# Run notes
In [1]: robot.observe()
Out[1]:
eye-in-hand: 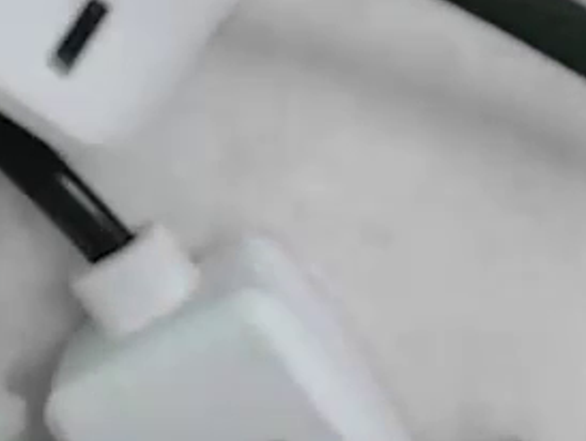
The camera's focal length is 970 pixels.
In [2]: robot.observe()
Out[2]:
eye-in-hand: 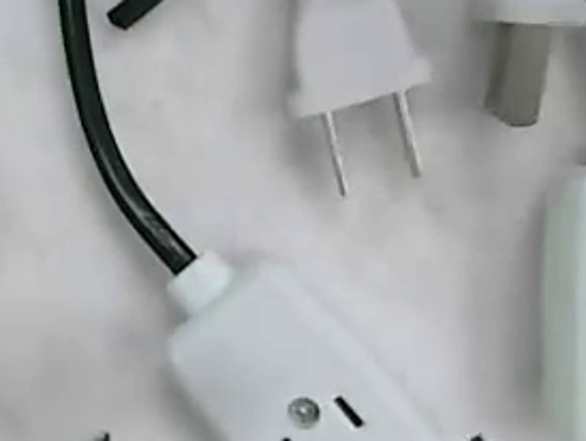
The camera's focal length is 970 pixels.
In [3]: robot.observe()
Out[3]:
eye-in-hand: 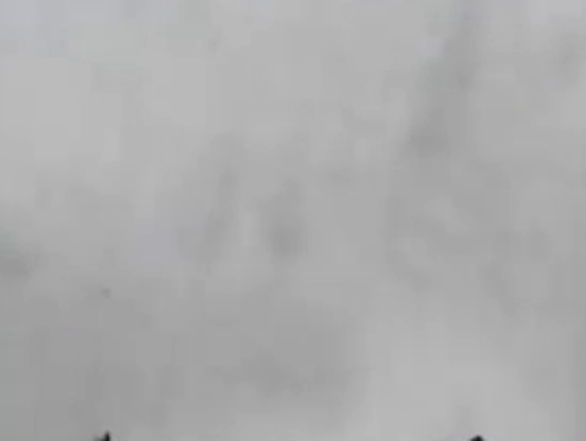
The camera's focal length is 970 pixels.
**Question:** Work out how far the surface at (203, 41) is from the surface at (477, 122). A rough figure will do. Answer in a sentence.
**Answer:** The actual distance between the surface at (203, 41) and the surface at (477, 122) is close to 4cm.

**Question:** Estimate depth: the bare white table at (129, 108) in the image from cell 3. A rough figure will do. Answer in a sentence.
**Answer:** The bare white table at (129, 108) in the image from cell 3 sits 13cm from the camera.

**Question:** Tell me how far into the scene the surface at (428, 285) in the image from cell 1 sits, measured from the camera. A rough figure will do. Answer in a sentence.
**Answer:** The surface at (428, 285) in the image from cell 1 lies at roughly 11cm from the camera.

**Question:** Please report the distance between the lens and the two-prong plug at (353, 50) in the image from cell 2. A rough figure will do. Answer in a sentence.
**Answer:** The range from the camera to the two-prong plug at (353, 50) in the image from cell 2 is 16cm.

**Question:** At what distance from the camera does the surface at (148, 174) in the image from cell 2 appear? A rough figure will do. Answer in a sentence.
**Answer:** The estimated depth of the surface at (148, 174) in the image from cell 2 from the camera is 16cm.

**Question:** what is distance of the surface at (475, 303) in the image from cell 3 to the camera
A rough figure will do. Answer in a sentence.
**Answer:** Relative to the camera, the surface at (475, 303) in the image from cell 3 sits at a depth of 14cm.

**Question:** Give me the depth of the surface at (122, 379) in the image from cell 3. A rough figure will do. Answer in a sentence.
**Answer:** From the look of it, the surface at (122, 379) in the image from cell 3 is 14cm from the camera.

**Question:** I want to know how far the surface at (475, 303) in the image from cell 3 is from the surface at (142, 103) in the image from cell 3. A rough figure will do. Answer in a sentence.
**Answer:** The surface at (475, 303) in the image from cell 3 and the surface at (142, 103) in the image from cell 3 sit about 5cm from each other.

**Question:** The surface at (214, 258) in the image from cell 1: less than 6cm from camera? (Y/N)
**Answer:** N

